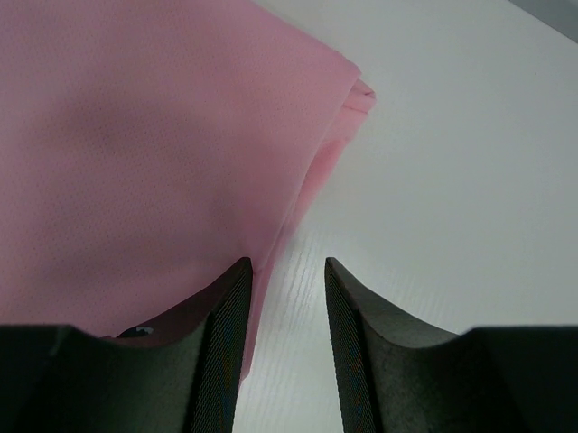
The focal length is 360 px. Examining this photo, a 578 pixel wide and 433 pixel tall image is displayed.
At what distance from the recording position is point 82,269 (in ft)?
0.447

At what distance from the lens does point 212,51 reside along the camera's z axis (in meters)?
0.143

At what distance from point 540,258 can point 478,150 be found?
80mm

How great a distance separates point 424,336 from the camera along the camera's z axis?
0.069m

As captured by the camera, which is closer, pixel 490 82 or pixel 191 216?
pixel 191 216

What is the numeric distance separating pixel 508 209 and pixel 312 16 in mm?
149

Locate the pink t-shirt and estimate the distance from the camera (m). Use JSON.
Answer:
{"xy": [135, 135], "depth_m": 0.138}

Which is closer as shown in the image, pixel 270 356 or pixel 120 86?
pixel 120 86

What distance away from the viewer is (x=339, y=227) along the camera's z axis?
17.7 centimetres

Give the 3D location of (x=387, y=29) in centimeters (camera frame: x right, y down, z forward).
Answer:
(4.7, -9.4, 17.1)

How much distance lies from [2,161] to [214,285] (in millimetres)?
91

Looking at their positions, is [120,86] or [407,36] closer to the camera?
[120,86]

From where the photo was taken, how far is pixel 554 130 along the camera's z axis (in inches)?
8.00

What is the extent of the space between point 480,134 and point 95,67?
0.610ft

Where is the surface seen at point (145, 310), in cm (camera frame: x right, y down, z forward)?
(-5.9, 3.6, 14.3)

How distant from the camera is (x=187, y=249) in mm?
147

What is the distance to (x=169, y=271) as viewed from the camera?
5.74 inches

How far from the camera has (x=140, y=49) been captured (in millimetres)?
135
